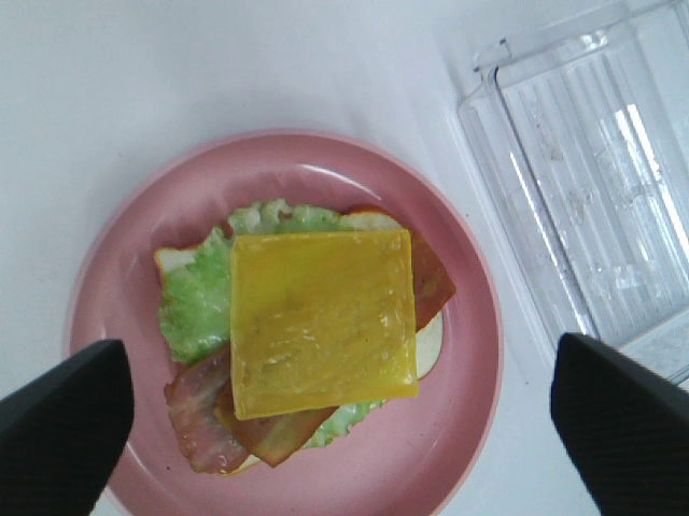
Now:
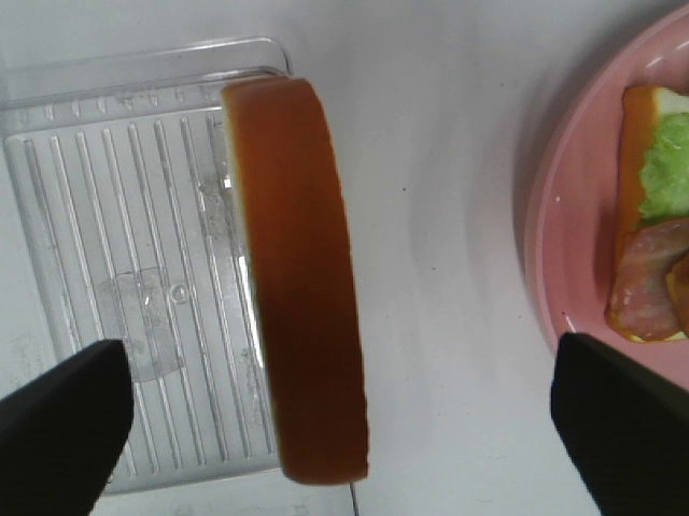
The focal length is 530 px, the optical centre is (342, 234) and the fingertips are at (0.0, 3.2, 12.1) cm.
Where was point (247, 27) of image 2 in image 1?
out of view
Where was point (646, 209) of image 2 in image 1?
[180, 357]
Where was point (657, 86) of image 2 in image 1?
[158, 249]
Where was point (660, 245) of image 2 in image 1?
[202, 384]
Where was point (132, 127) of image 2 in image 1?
out of view
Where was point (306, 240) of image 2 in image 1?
out of view
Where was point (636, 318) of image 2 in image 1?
[210, 456]
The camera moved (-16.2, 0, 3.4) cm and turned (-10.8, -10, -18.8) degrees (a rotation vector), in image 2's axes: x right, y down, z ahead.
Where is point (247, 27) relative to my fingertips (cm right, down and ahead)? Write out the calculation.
Same point in image 1: out of view, so can't triangulate
Depth ≈ 22.7 cm
Right of the camera = (x - centre x) × depth / focal length = (247 - 342) × 22.7 / 530 = -4.1 cm
Down from the camera = (y - centre y) × depth / focal length = (27 - 234) × 22.7 / 530 = -8.9 cm
From the fingertips = (right, down, depth) - fingertips = (-4.1, -8.9, 22.7) - (0.0, 3.2, 12.1) = (-4.1, -12.1, 10.6) cm
Between the fingers? no
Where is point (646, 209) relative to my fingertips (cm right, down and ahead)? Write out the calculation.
Same point in image 1: (180, 357)
Lens distortion: small
Corrected for the turn = (180, 357) rotated by (10.8, 10, 18.8) degrees = (264, 213)
Parallax in x = 264 - 646 = -382 px
Pixels from centre = 264 - 342 = -78 px
Depth = (focal length × move right - pixels from centre × move ahead) / parallax = (530 × (-16.2) - (-78) × 3.4) / (-382) = (-8586 - (-265.2)) / (-382) = -8320.8 / (-382) = 21.8 cm
Right of the camera = (x - centre x) × depth / focal length = (646 - 342) × 21.8 / 530 = 12.5 cm
Down from the camera = (y - centre y) × depth / focal length = (209 - 234) × 21.8 / 530 = -1.0 cm
From the fingertips = (right, down, depth) - fingertips = (12.5, -1.0, 21.8) - (0.0, 3.2, 12.1) = (12.5, -4.2, 9.7) cm
Between the fingers? no
